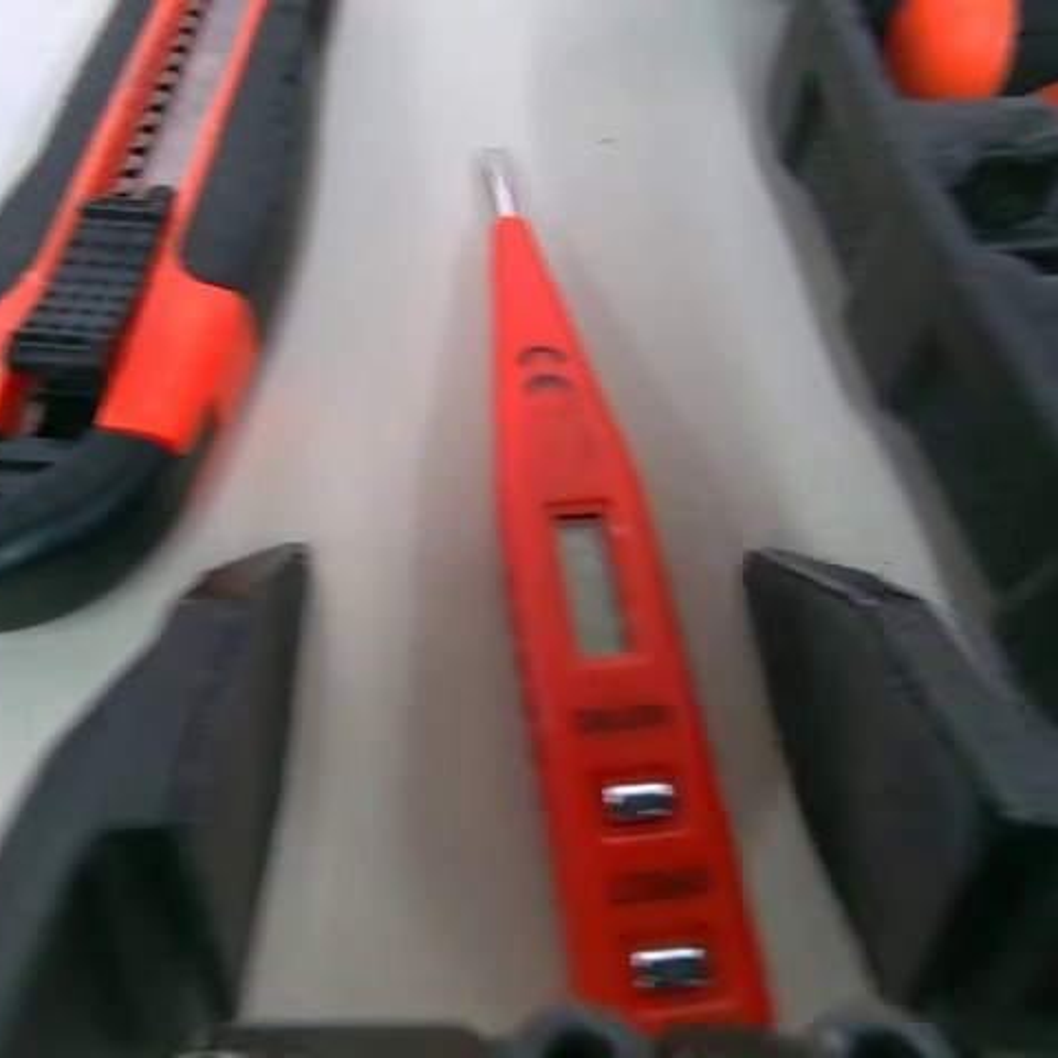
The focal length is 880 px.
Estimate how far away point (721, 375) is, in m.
0.112
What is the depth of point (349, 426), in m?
0.109
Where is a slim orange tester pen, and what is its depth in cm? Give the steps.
Location: (591, 594)
Opposite edges: (513, 613), (664, 580)
Span in pixels = √((664 − 513)² + (613 − 580)²) = 155 px
Real span ≈ 1.6 cm
Depth = focal length × real span / span in pixels = 880 × 1.6 / 155 = 9.1 cm
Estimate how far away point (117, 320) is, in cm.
10.0
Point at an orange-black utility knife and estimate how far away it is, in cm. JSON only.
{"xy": [89, 333], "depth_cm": 9.8}
